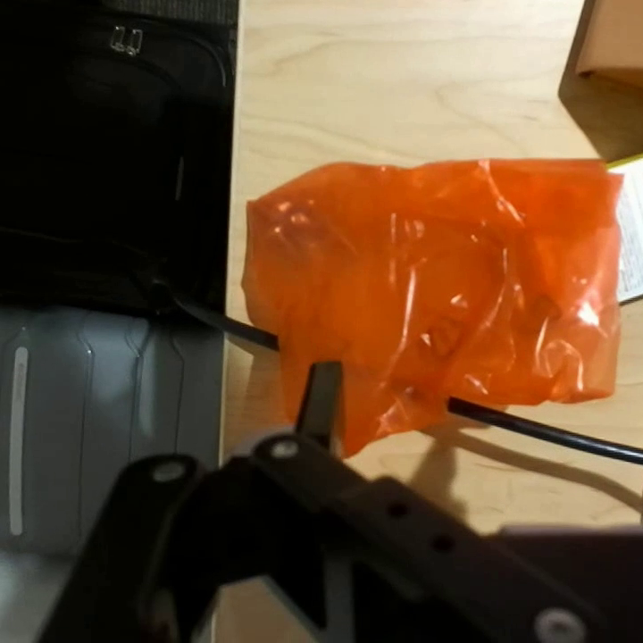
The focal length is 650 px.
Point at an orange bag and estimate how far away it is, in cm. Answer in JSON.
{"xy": [442, 295], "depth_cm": 23.2}
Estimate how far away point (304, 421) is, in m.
0.127
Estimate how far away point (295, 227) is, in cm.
26.1
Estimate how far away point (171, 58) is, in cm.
75.7
